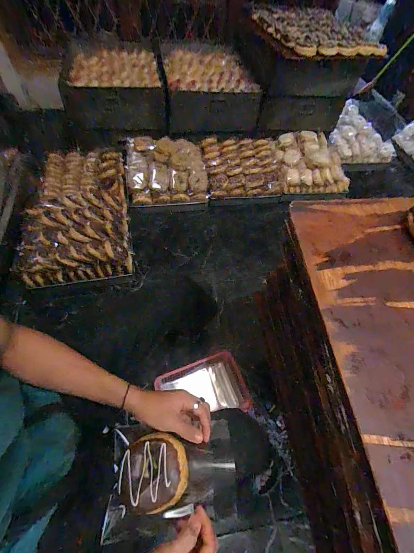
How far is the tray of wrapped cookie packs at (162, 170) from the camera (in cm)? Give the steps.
Edges: (125, 170), (206, 170)
True size ≈ 41.2 cm
Apparent size = 206 − 125 = 81 px
Focal length ≈ 260 px
Depth = focal length × true size / apparent size = 260 × 41.2 / 81 = 132.2 cm
